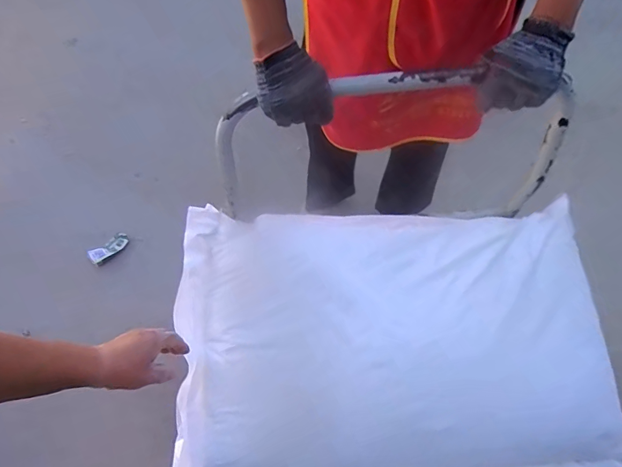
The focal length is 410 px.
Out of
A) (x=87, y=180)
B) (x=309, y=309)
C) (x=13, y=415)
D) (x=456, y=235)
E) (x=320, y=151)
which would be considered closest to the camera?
(x=309, y=309)

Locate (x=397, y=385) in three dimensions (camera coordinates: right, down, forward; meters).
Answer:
(0.128, 0.227, 0.631)

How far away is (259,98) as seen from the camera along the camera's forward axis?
1.705ft

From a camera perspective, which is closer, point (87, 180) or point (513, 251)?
point (513, 251)

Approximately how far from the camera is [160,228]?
185.3 cm

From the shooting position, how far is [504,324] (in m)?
0.663

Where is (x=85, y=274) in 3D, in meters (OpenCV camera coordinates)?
(-1.092, 0.197, 1.936)

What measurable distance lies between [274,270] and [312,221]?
0.334 feet

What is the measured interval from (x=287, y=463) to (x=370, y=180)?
0.856 m

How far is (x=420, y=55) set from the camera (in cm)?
65.2

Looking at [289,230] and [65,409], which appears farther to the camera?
[65,409]

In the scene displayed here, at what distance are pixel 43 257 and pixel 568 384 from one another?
2044 millimetres

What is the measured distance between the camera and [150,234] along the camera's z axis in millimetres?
1885

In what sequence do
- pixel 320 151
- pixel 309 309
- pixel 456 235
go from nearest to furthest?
pixel 309 309, pixel 456 235, pixel 320 151

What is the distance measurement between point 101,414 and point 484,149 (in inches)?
52.37

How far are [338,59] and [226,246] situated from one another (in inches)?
14.86

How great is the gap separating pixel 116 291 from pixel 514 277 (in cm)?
191.0

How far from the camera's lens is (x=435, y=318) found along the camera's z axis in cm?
65.5

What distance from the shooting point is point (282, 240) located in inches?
26.36

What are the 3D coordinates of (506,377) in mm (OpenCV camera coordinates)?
(291, 216, 641)

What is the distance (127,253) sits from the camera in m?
1.987

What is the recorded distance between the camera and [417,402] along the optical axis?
24.86 inches

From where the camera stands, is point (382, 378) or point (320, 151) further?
point (320, 151)
